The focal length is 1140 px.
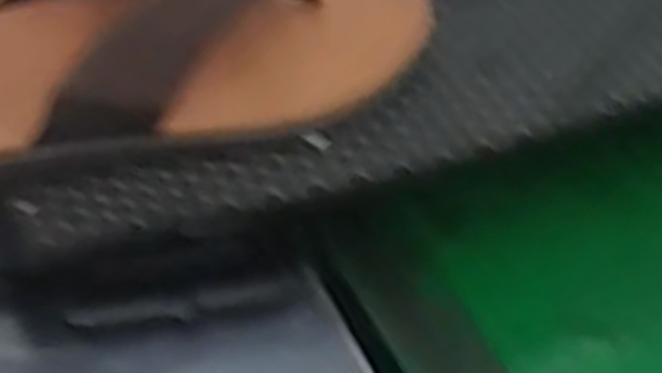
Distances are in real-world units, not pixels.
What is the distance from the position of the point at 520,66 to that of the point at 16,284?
0.26m

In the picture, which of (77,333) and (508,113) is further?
(508,113)

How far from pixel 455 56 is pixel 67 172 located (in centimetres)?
19.9

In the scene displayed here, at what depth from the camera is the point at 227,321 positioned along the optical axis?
1.656ft

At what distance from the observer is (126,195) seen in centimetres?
48.9

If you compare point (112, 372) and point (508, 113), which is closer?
point (112, 372)

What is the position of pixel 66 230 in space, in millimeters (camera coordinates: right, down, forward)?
(-112, 19, 471)

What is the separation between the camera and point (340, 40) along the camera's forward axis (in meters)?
0.54

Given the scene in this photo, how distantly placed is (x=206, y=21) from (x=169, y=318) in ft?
0.43

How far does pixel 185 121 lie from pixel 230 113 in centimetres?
2.4

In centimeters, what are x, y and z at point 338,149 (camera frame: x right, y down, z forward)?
(0.3, -1.7, 51.7)

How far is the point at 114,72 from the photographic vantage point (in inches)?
18.48

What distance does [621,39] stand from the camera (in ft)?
1.91

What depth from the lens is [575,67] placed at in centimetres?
56.7

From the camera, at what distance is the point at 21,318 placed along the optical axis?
49.7 cm

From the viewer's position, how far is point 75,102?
465mm

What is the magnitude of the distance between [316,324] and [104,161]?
121 mm

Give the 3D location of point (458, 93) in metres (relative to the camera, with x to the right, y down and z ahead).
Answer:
(0.059, -0.044, 0.551)

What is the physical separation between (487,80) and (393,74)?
1.89 inches

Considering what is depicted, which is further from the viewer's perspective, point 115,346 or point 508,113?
point 508,113

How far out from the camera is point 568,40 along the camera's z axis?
0.58 meters
